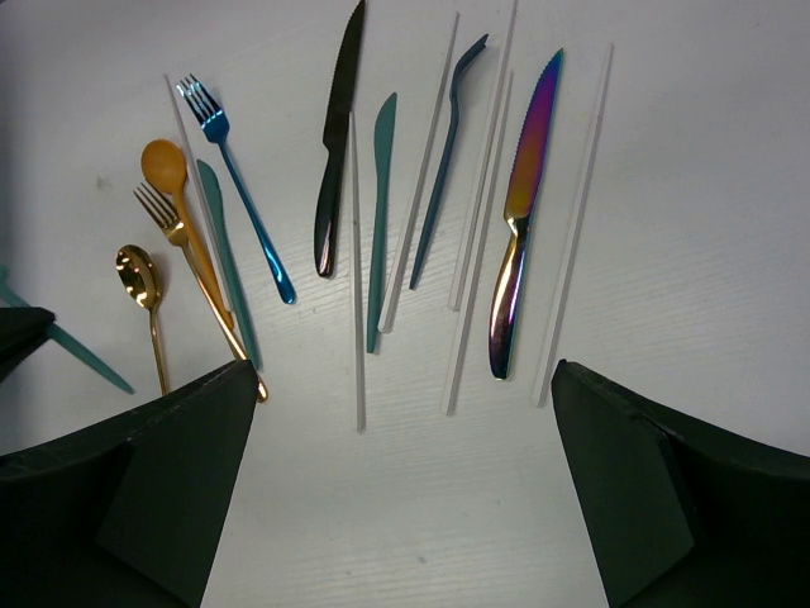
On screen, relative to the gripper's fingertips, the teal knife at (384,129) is higher.
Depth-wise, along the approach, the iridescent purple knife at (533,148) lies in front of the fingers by 200 millimeters.
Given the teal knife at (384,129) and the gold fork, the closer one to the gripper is the teal knife.
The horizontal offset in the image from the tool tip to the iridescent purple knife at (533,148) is 83 millimeters right.
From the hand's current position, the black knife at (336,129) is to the left.
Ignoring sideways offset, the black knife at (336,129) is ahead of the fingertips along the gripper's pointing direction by 256 millimeters.
